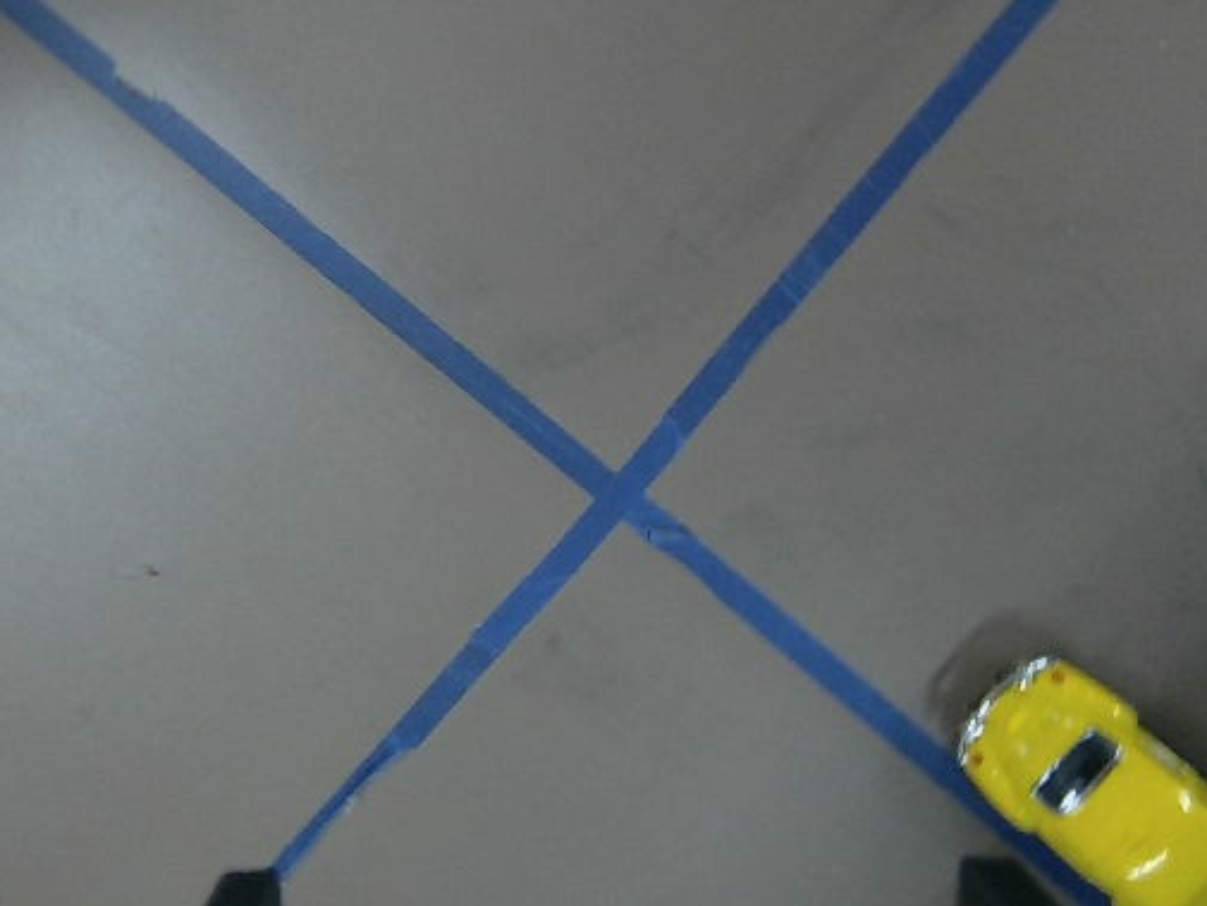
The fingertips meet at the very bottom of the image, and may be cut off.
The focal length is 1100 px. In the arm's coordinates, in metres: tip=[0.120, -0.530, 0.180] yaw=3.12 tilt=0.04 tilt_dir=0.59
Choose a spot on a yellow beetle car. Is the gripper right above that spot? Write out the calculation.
Yellow beetle car: pixel (1191, 868)
Spot straight below the gripper: (591, 611)
Error right in the picture ≈ 0.166 m
Error up in the picture ≈ -0.067 m
Picture right, in the arm's axes = (cos(yaw), sin(yaw)) = (cos(3.12), sin(3.12)) = (-1.000, 0.022)
Picture up, in the arm's axes = (-sin(yaw), cos(yaw)) = (-0.022, -1.000)
Move = error right * picture right + error up * picture up = 0.166 * (-1.000, 0.022) + (-0.067) * (-0.022, -1.000) = (-0.165, 0.071) m
Goal = tip + move = (0.120, -0.530) + (-0.165, 0.071) = (-0.045, -0.459) m
Distance to move = sqrt((-0.165)^2 + 0.071^2) = 0.180 m
Lined up (within 0.02 m)? 0.180 >= 0.02, so no
